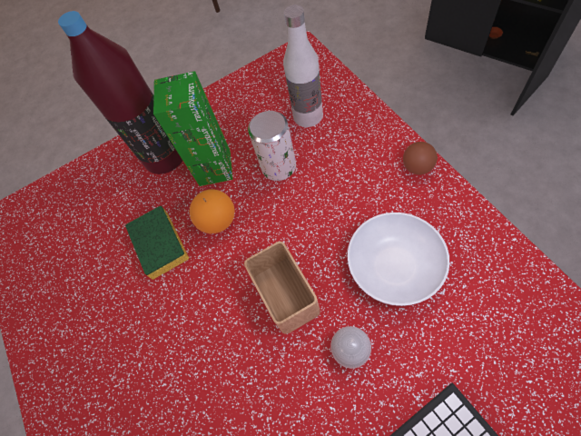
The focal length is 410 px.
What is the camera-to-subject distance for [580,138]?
172.4 cm

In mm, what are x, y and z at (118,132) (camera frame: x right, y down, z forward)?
(-293, -146, 690)

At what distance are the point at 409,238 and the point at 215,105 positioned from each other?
0.486m

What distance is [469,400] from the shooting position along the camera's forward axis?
550 mm

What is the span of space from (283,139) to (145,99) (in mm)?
232

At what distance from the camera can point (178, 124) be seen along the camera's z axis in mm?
616

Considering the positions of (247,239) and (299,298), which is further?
(247,239)

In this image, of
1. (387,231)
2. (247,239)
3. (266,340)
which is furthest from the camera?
(247,239)

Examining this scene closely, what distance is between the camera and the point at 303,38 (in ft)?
2.093

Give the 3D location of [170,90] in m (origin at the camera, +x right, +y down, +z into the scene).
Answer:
(-0.179, -0.190, 0.606)

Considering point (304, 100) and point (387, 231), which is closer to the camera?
point (387, 231)

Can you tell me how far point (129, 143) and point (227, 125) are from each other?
0.200 m

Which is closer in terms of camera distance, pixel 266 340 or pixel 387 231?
pixel 266 340

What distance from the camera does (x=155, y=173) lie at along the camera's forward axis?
2.612ft

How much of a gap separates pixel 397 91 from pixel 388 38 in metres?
0.371

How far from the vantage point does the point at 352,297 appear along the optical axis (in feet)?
2.083

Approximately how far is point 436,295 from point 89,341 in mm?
556

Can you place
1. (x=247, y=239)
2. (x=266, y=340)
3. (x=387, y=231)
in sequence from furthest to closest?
(x=247, y=239) → (x=387, y=231) → (x=266, y=340)

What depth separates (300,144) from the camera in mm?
781

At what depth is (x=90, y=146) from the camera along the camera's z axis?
6.804 ft

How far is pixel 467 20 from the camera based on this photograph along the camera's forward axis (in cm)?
188.6

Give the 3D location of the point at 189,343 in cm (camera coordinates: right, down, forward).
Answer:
(-15.9, 19.7, 63.6)

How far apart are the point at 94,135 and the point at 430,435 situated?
210.4 centimetres
